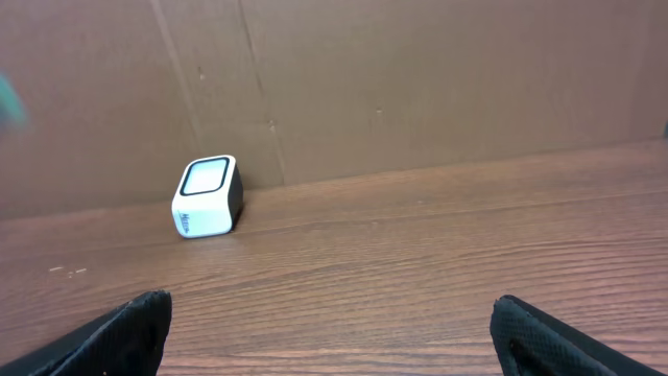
depth to the white barcode scanner = 50.5 centimeters
the white barcode scanner measured width = 10.9 centimeters
